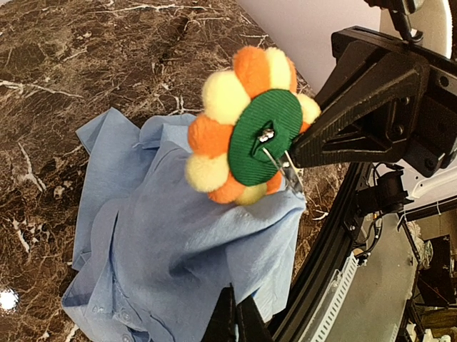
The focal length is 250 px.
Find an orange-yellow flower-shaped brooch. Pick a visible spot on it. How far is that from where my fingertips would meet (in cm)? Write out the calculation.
Where the fingertips would meet: at (231, 298), depth ~ 9.2 cm
Orange-yellow flower-shaped brooch: at (254, 114), depth ~ 8.5 cm
Forward = object depth - fingertip depth = 8.5 - 9.2 = -0.7 cm
Right of the fingertips ~ 0.8 cm
Down from the fingertips ~ -7.3 cm
Distance = sqrt(forward**2 + right**2 + down**2) = sqrt((-0.7)**2 + 0.8**2 + (-7.3)**2) = 7.4 cm
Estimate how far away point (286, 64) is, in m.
0.09
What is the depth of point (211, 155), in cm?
8.6
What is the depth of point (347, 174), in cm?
57.1
